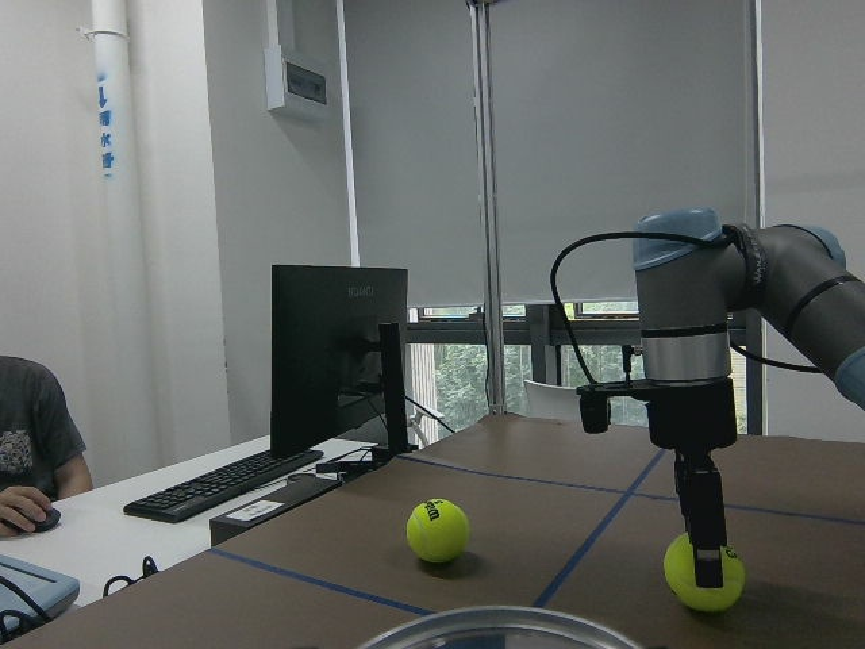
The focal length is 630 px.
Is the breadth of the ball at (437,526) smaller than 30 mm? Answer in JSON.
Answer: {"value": false}
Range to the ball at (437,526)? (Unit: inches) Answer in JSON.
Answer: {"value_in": 26.3}
